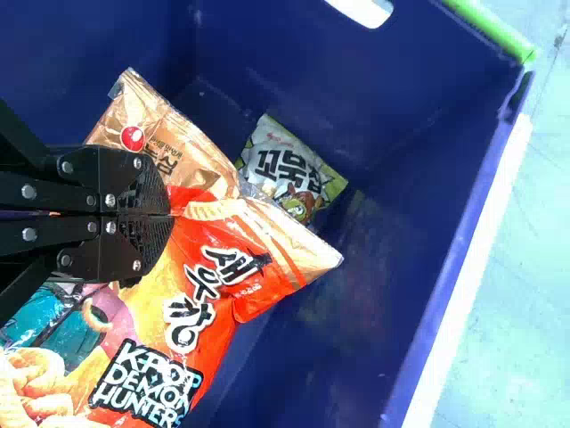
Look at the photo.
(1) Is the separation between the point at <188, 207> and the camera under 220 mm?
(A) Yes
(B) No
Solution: A
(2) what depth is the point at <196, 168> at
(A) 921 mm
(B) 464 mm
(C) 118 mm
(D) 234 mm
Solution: C
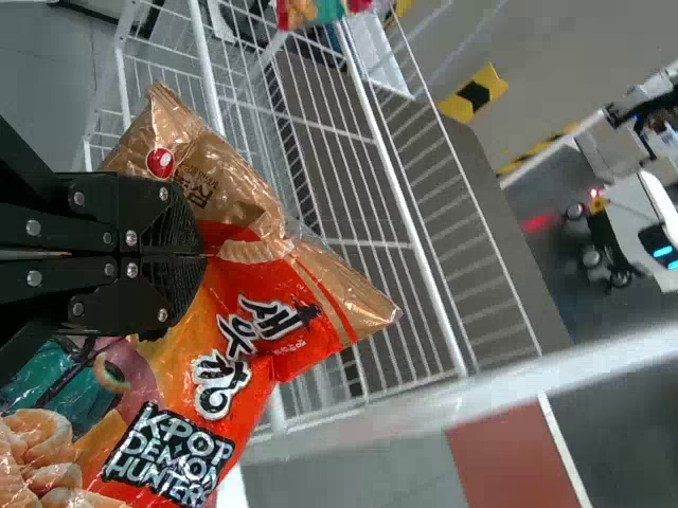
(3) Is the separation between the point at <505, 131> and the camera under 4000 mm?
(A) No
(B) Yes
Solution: B
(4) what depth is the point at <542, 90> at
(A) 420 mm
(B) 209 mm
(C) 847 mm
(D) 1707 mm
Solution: D
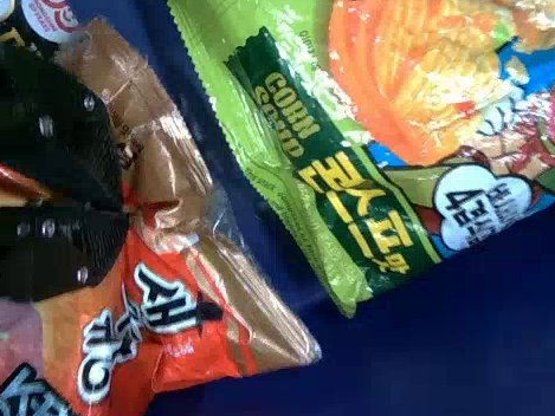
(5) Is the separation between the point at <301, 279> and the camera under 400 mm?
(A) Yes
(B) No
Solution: A
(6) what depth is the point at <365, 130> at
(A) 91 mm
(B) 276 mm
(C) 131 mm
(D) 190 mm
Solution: D
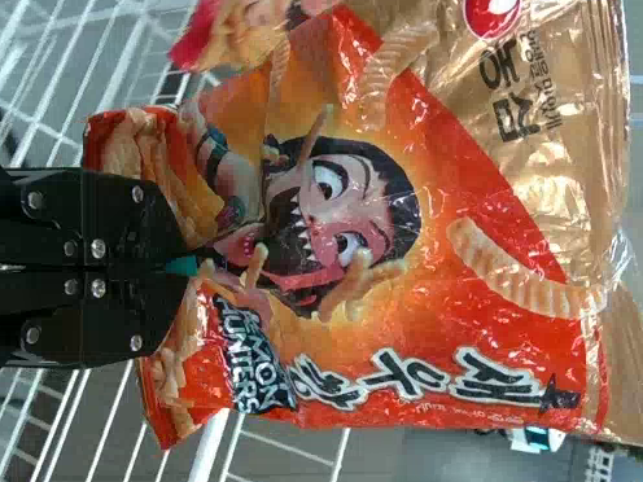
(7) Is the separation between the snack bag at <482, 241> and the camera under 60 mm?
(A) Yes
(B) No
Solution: B
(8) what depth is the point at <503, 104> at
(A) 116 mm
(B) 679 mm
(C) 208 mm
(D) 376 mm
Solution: A
